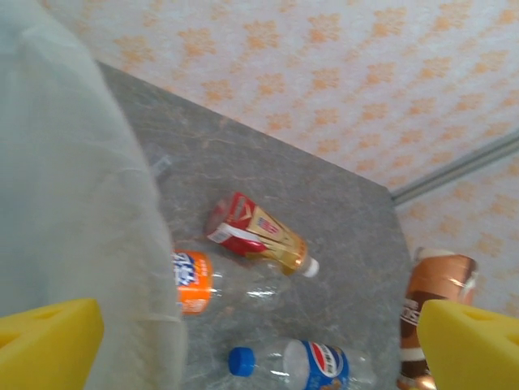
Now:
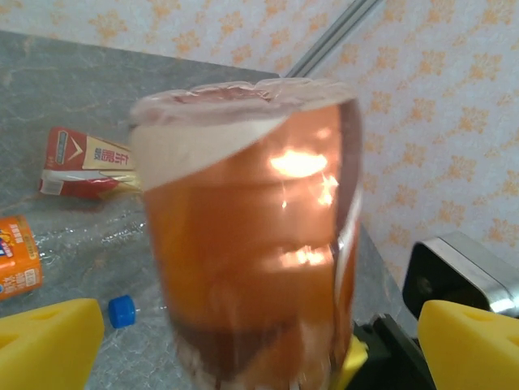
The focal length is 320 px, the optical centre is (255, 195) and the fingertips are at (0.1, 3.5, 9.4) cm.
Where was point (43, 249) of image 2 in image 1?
[214, 286]
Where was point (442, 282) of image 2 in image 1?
out of view
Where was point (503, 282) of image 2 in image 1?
out of view
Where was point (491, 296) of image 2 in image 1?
out of view
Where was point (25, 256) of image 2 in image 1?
[204, 287]
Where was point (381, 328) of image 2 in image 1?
out of view
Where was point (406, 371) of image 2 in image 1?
out of view
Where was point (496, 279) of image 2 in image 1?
out of view
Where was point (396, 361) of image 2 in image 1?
out of view
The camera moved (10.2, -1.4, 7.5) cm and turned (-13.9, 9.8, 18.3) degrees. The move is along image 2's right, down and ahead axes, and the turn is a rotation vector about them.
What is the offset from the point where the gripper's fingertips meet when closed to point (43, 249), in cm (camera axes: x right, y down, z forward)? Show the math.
Same point in image 1: (214, 286)
Lens distortion: small
Without the rotation = (214, 286) rotated by (13.9, -9.8, -18.3) degrees = (179, 225)
Disparity in x = 179 - 43 = 136 px
Pixels from centre = 179 - 255 = -76 px
Depth = (focal length · move right - pixels from centre · move ahead) / disparity = (320 · 10.2 - (-76) · 7.5) / 136 = (3264 - (-570)) / 136 = 3834 / 136 = 28.2 cm
Right of the camera ≈ -18.9 cm
Down from the camera ≈ 4.7 cm
Offset = (right, down, depth) - fingertips = (-18.9, 4.7, 28.2) - (0.1, 3.5, 9.4) = (-19.0, 1.2, 18.8) cm
Would closing now pinch that exact spot? no
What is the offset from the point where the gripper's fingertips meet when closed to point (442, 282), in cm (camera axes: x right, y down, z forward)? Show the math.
Same point in image 1: out of view, so can't triangulate
Depth ≈ 13.8 cm
Right of the camera = (x - centre x) · depth / focal length = (442 - 255) · 13.8 / 320 = 8.1 cm
Down from the camera = (y - centre y) · depth / focal length = (282 - 195) · 13.8 / 320 = 3.8 cm
Offset = (right, down, depth) - fingertips = (8.1, 3.8, 13.8) - (0.1, 3.5, 9.4) = (8.0, 0.3, 4.4) cm
Would closing now pinch that exact spot? no
